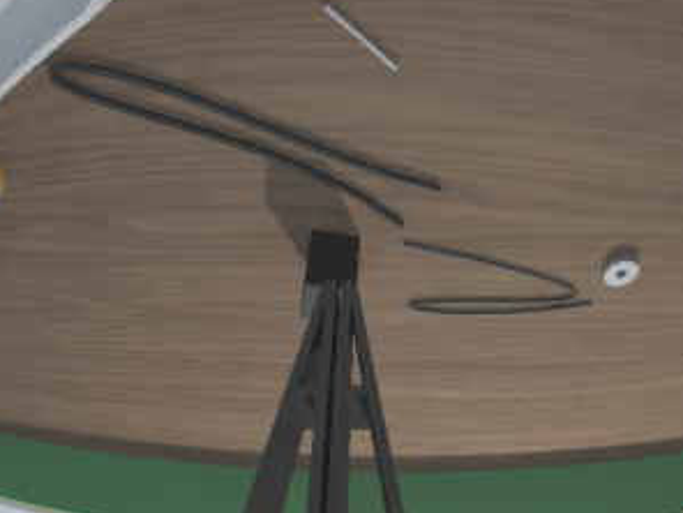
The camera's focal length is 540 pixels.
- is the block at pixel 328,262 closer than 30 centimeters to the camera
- no
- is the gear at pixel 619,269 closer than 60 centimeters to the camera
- yes
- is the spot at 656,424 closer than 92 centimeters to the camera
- yes
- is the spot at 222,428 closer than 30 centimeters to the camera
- no
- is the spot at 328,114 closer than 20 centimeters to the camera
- no
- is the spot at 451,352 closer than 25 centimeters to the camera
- no
